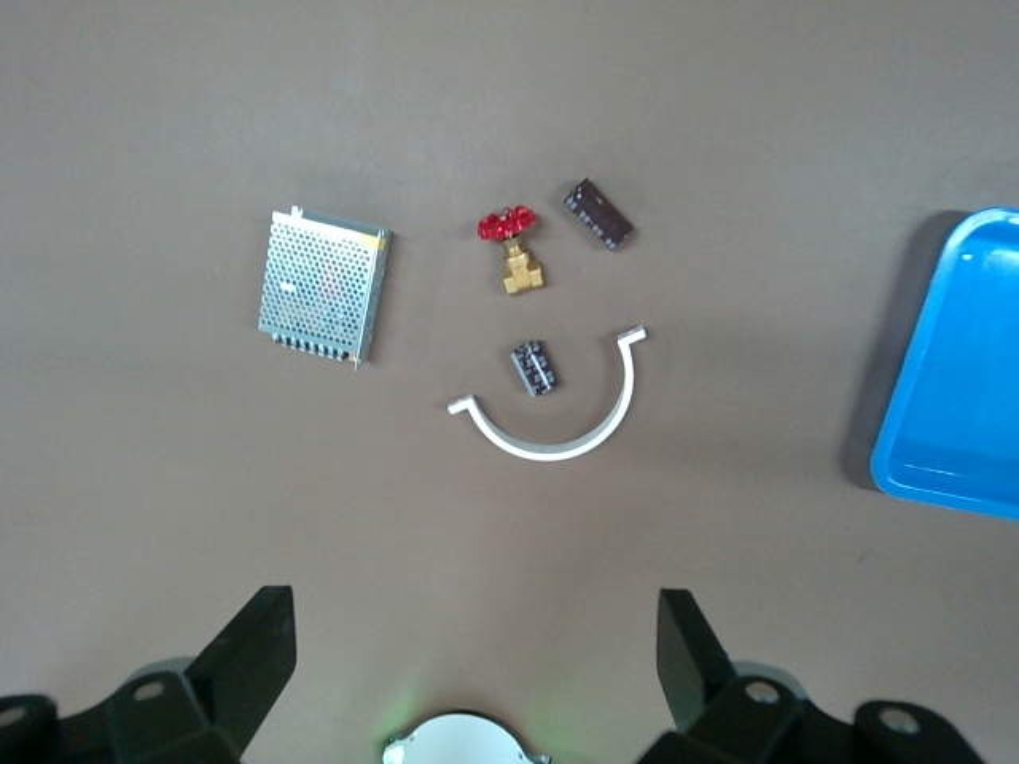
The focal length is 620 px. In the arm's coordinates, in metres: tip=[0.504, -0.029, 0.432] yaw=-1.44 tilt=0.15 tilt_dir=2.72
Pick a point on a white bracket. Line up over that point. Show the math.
White bracket: at (538, 452)
Going straight down, the gripper lands at: (539, 357)
Gap right in the picture: about -0.002 m
Gap up in the picture: about -0.095 m
Picture right, in the arm's axes = (cos(yaw), sin(yaw)) = (cos(-1.44), sin(-1.44)) = (0.130, -0.991)
Picture up, in the arm's axes = (-sin(yaw), cos(yaw)) = (0.991, 0.130)
Move = gap right * picture right + gap up * picture up = -0.002 * (0.130, -0.991) + (-0.095) * (0.991, 0.130) = (-0.094, -0.010) m
Target = tip + move = (0.504, -0.029) + (-0.094, -0.010) = (0.410, -0.039) m
Distance to move = sqrt((-0.094)^2 + (-0.010)^2) = 0.095 m
Lined up already (within 0.02 m)? 0.095 >= 0.02, so no
